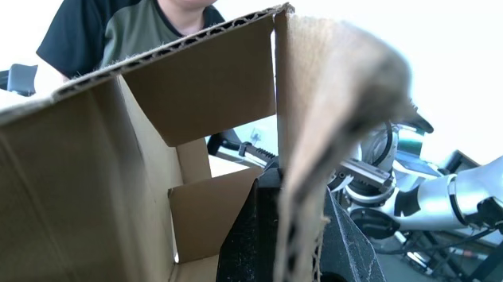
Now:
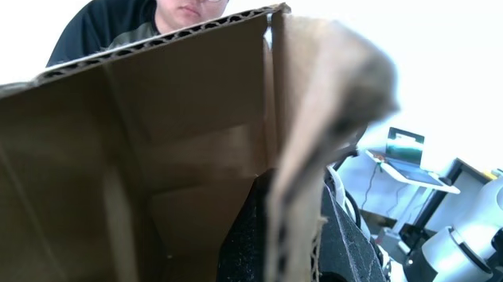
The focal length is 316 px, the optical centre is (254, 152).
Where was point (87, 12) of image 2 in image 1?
out of view
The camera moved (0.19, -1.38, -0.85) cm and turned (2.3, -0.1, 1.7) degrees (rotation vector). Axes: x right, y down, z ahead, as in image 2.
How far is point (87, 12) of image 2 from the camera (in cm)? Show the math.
In image 1: out of view, so can't triangulate
Depth ≈ 81.3 cm
